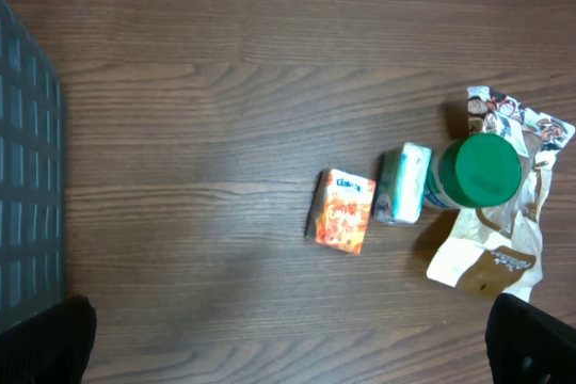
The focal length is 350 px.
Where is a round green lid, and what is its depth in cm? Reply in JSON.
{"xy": [480, 171], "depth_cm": 29.9}
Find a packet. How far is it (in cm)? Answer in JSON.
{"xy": [345, 193], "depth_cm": 33.7}
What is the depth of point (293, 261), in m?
0.354
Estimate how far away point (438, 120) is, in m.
0.390
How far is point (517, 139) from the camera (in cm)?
35.2
